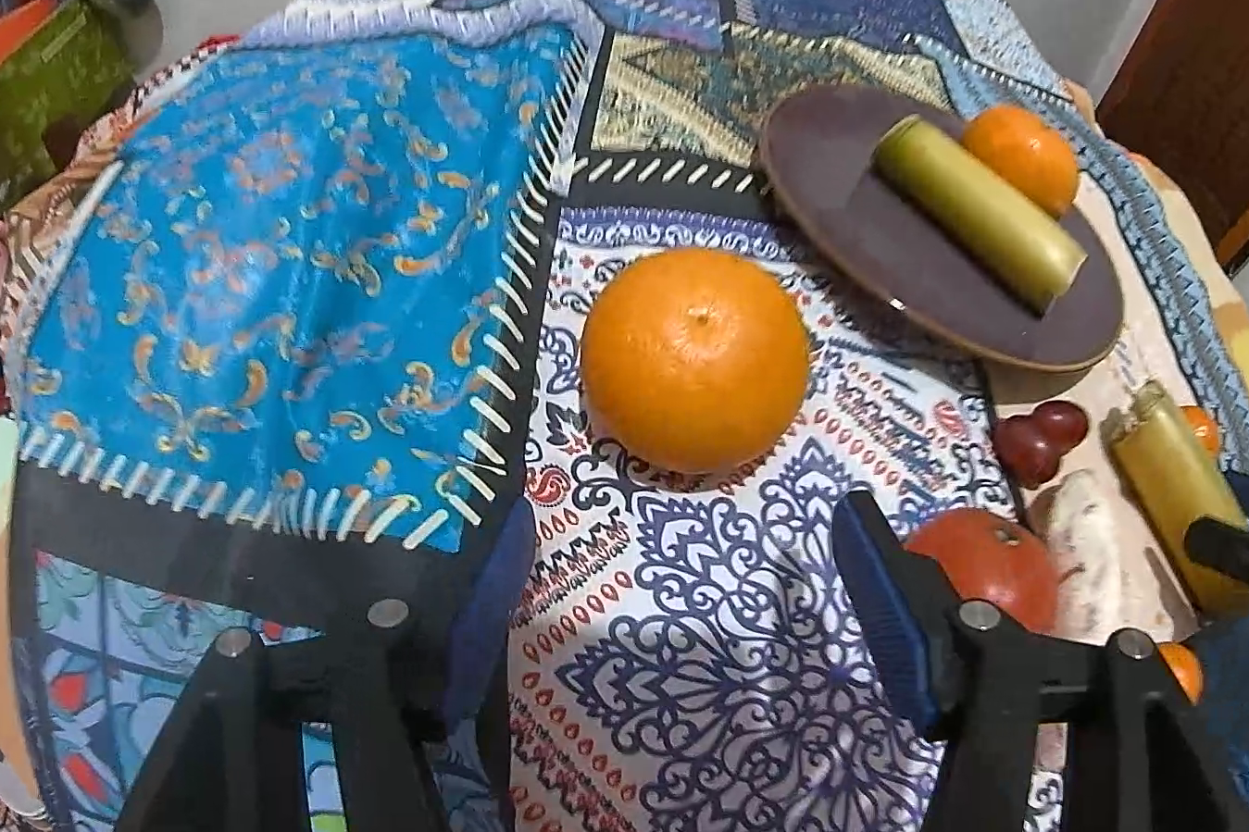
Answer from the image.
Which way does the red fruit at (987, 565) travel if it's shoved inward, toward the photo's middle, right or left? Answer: left
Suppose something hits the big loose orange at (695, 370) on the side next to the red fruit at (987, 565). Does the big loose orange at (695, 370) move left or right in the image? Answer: left
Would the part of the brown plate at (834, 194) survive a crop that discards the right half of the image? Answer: no
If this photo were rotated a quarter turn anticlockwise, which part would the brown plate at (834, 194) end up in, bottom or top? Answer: top
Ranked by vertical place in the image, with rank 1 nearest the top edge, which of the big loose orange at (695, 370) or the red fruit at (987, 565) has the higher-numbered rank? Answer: the red fruit
